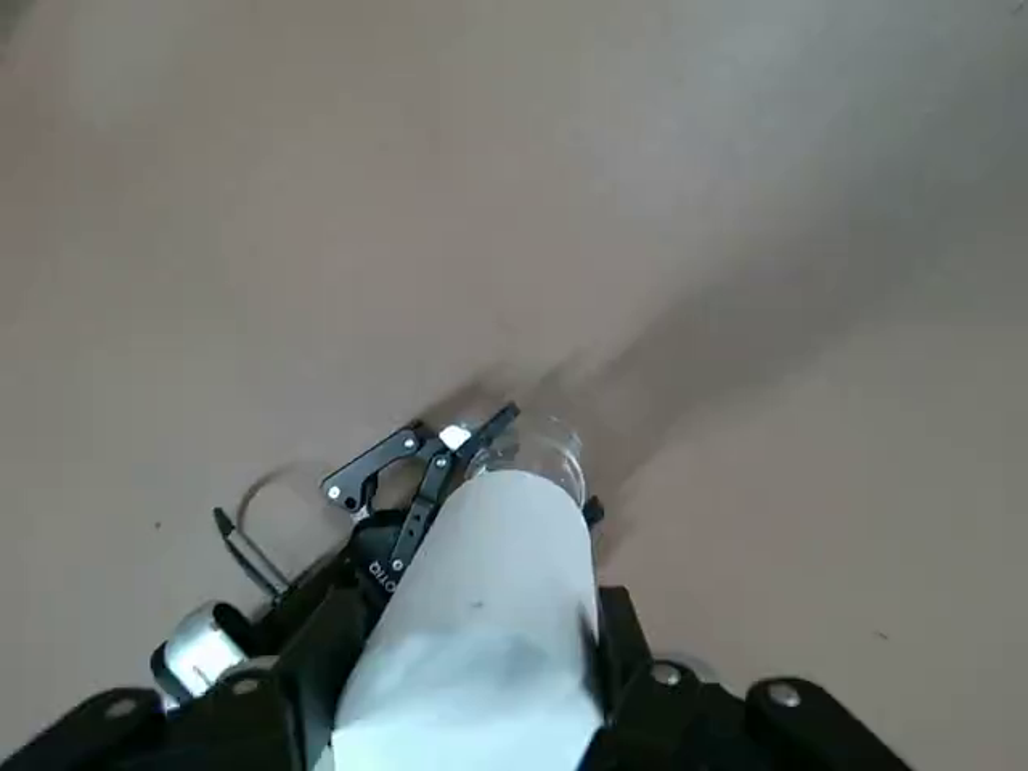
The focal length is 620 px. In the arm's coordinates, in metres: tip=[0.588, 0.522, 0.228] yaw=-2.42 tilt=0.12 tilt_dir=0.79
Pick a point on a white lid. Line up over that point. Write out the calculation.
White lid: at (482, 625)
Where the gripper would land: (482, 606)
Offset right in the image: about 0.007 m
Offset up in the image: about 0.014 m (measured parallel to the ground, though from here the point appears below the landing spot)
Image right, in the arm's axes = (cos(yaw), sin(yaw)) = (cos(-2.42), sin(-2.42)) = (-0.751, -0.661)
Image up, in the arm's axes = (-sin(yaw), cos(yaw)) = (0.661, -0.751)
Move = offset right * image right + offset up * image up = 0.007 * (-0.751, -0.661) + 0.014 * (0.661, -0.751) = (0.004, -0.015) m
Target = tip + move = (0.588, 0.522) + (0.004, -0.015) = (0.592, 0.507) m
Distance to move = sqrt(0.004^2 + (-0.015)^2) = 0.016 m
Lined up already (within 0.02 m)? 0.016 < 0.02, so yes
